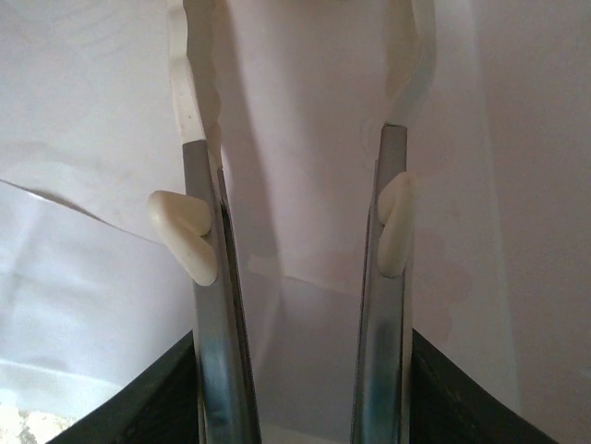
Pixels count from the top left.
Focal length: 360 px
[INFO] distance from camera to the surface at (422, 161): 20.4 cm.
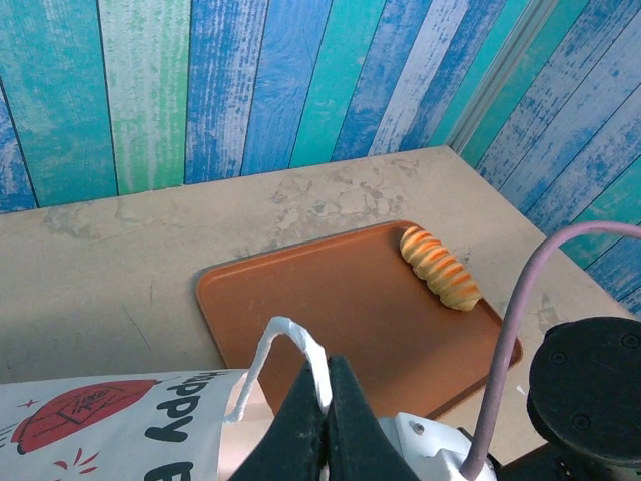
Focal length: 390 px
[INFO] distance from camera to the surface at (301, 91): 60.0 cm.
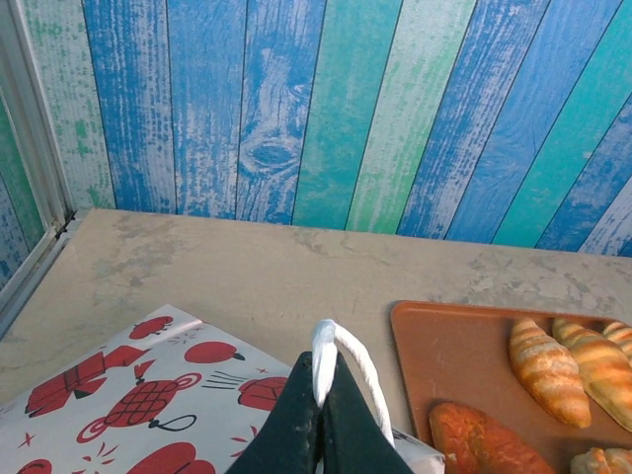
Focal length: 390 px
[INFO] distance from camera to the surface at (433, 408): 42.0 cm.
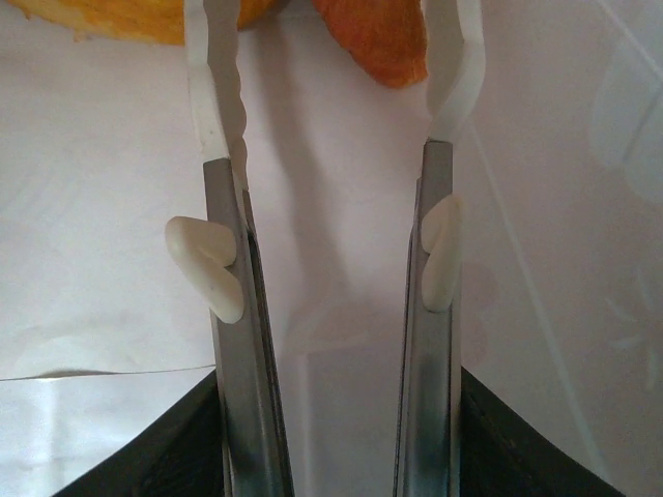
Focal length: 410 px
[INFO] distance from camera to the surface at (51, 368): 15.3 cm.
